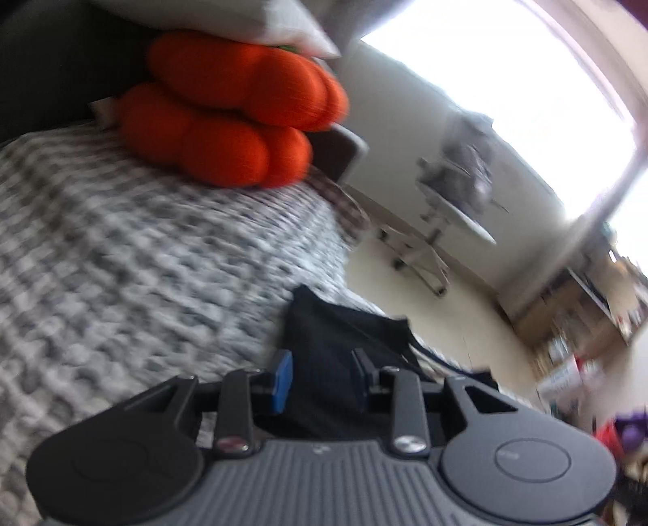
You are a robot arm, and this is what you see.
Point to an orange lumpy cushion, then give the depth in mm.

(x=230, y=121), 363 millimetres

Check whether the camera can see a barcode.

No.

